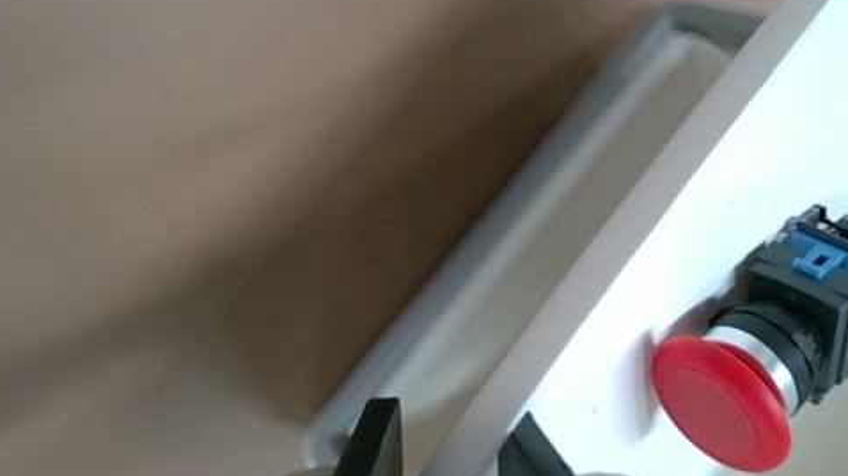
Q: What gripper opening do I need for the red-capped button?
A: about 4.6 cm
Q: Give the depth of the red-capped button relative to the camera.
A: about 19.6 cm
